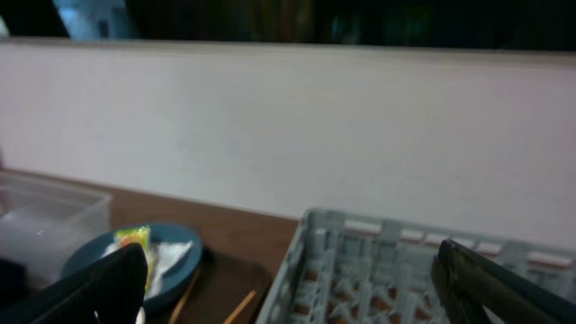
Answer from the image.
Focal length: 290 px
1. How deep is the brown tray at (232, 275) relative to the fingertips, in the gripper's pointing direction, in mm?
around 300 mm
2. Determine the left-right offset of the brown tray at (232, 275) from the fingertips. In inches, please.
left: 3.6 in
